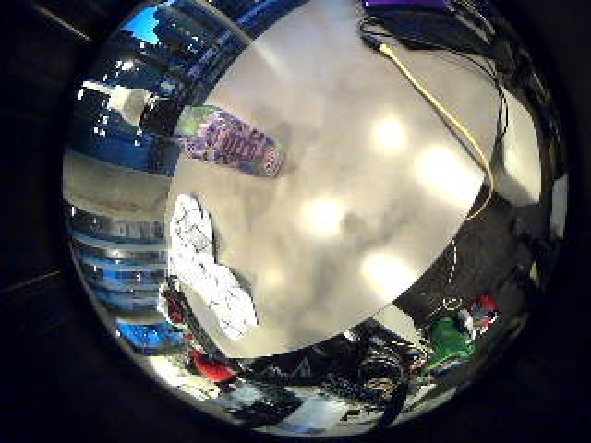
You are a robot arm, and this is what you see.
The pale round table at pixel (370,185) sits 16.9 cm from the camera.
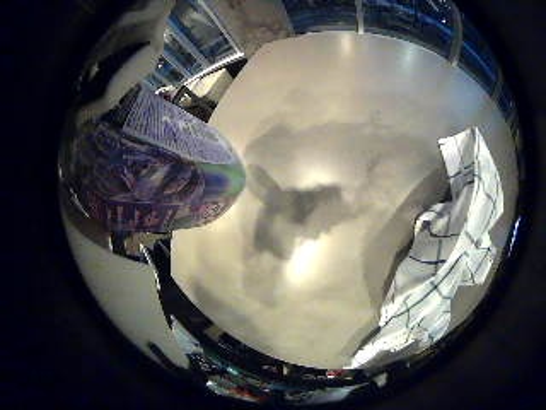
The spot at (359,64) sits 22.3 cm from the camera.
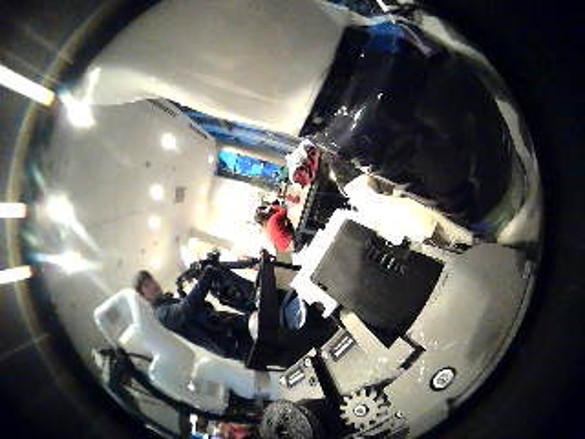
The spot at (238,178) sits 610.4 cm from the camera.
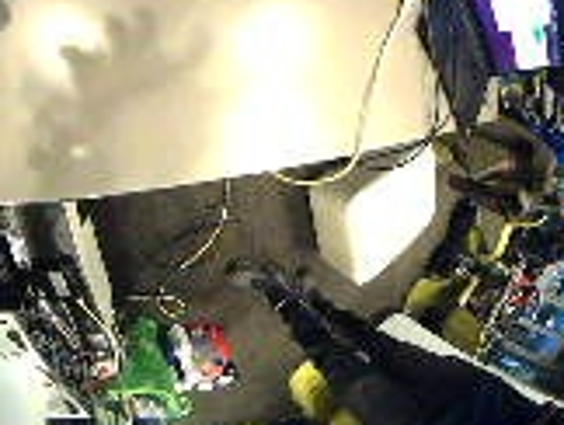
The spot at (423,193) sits 118.5 cm from the camera.
